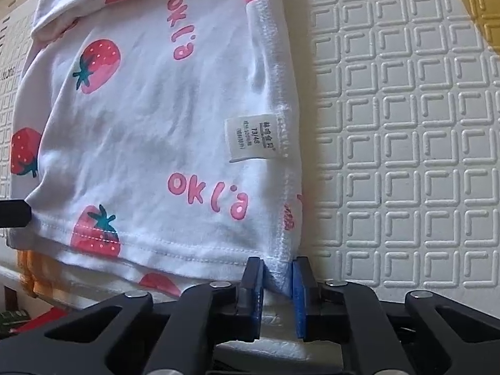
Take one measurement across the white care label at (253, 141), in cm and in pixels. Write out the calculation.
Physical size ≈ 2.0 cm
Edge pixels: (250, 116), (255, 158)
Size in the image = √((255 − 250)² + (158 − 116)²) = 42 px
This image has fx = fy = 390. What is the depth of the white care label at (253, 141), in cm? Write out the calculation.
Depth = focal length × physical size ÷ size in the image = 390 × 2.0 ÷ 42 = 18.6 cm
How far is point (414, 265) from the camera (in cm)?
15.4
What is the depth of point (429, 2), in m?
0.166
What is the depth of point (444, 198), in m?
0.153
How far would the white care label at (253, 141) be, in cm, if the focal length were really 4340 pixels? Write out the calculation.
Depth = focal length × physical size ÷ size in the image = 4340 × 2.0 ÷ 42 = 206.7 cm
